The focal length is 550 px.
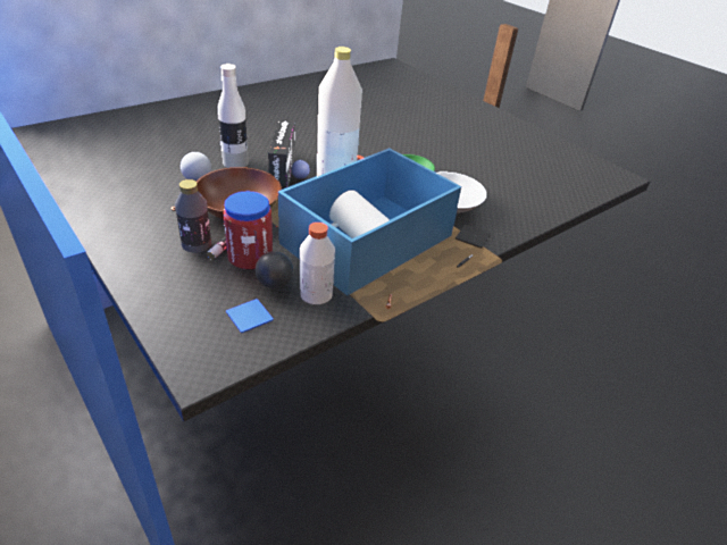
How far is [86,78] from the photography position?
1428 millimetres

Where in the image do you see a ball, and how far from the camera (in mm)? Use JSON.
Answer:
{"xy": [274, 269], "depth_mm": 947}

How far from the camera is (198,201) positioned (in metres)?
1.00

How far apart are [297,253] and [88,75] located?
837 millimetres

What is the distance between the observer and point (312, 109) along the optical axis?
161.2cm

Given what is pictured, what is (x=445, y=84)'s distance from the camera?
6.086 ft

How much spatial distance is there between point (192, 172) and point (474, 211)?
24.85 inches

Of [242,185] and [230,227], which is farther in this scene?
[242,185]

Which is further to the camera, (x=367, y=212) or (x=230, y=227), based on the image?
(x=367, y=212)

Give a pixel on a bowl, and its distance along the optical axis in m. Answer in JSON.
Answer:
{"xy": [233, 183], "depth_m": 1.215}

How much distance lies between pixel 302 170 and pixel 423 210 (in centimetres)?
36.9

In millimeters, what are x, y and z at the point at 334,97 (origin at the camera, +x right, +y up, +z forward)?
(-58, 351, 1103)

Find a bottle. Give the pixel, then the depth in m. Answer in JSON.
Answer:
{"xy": [339, 115], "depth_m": 1.126}

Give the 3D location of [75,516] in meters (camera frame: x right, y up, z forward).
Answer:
(-0.683, -0.578, 1.307)

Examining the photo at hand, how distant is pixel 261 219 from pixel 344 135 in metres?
0.30

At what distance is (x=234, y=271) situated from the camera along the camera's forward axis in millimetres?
1019

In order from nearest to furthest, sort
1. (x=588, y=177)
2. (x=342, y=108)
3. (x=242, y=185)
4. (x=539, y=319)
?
(x=342, y=108), (x=242, y=185), (x=588, y=177), (x=539, y=319)

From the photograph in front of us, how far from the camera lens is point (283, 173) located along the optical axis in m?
1.23

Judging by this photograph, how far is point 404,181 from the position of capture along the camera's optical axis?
1190 millimetres

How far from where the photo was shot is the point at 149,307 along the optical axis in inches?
36.64
